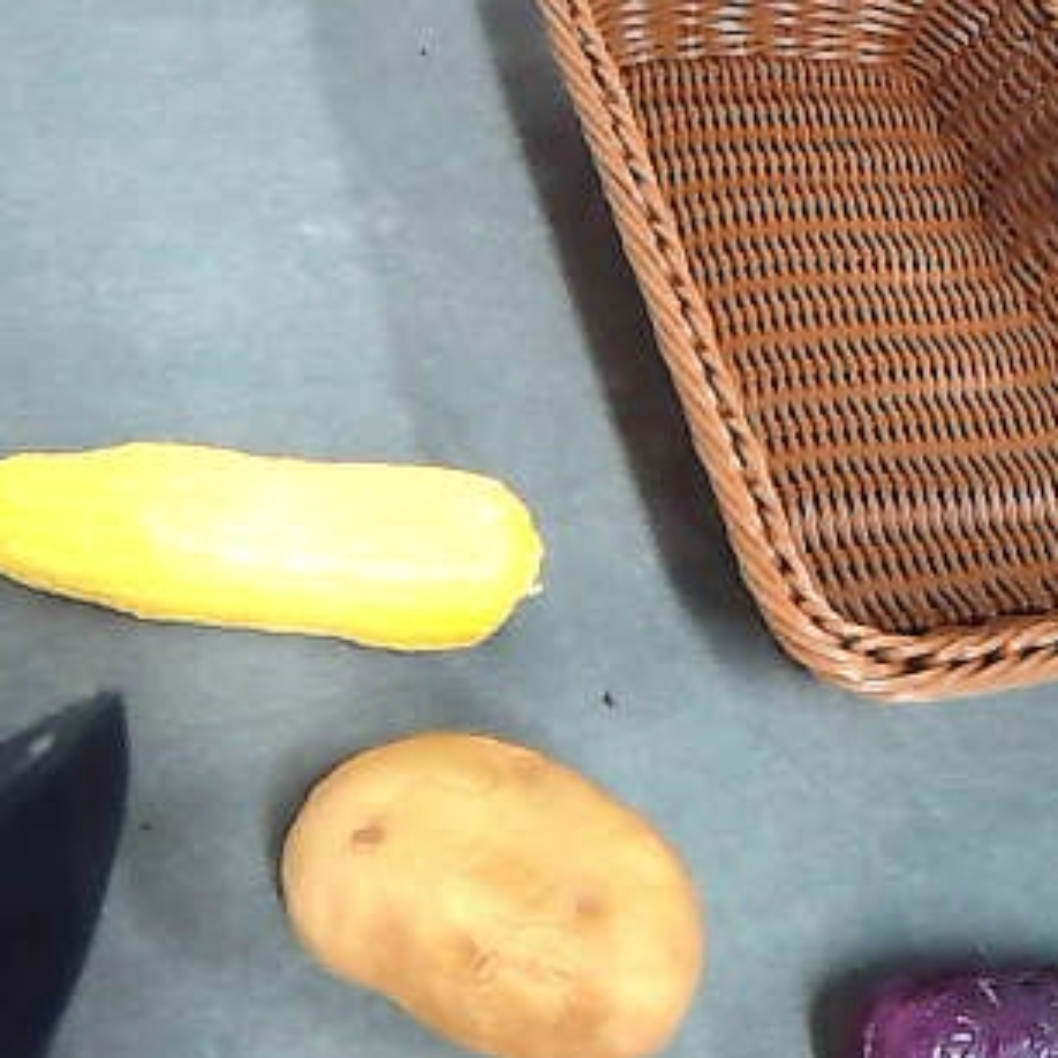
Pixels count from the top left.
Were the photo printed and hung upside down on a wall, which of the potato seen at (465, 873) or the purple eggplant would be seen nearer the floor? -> The potato.
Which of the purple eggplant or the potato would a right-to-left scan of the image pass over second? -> The potato.
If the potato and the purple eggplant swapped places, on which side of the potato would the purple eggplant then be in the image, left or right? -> Left.
